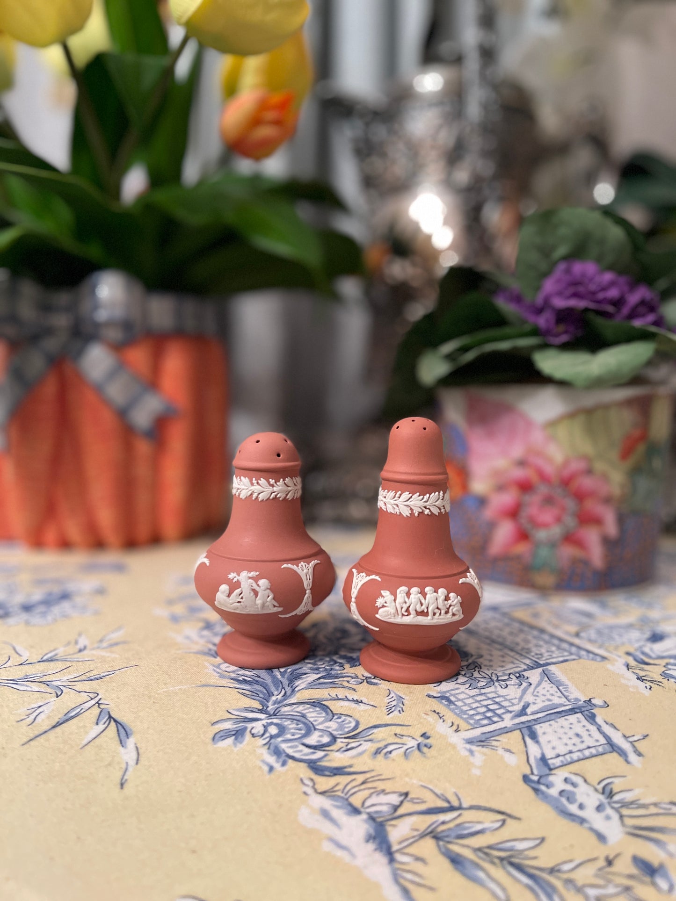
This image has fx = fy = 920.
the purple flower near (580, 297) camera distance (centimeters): 45.1
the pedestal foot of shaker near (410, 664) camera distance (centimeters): 36.8
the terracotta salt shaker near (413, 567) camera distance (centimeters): 35.9
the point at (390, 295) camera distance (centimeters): 65.8
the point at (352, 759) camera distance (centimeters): 31.7
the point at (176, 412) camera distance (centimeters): 54.5
